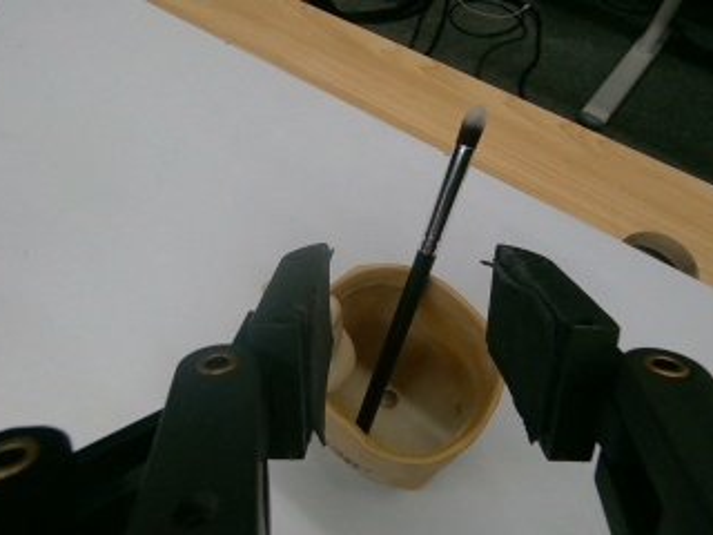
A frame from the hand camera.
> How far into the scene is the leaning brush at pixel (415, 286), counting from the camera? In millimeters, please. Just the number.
173
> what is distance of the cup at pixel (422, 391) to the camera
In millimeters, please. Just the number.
231
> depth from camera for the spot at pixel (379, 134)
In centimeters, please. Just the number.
33.0
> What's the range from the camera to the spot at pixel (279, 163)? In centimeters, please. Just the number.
31.9
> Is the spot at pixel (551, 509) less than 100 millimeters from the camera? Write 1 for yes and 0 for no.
0
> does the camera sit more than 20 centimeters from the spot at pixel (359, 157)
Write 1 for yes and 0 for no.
1
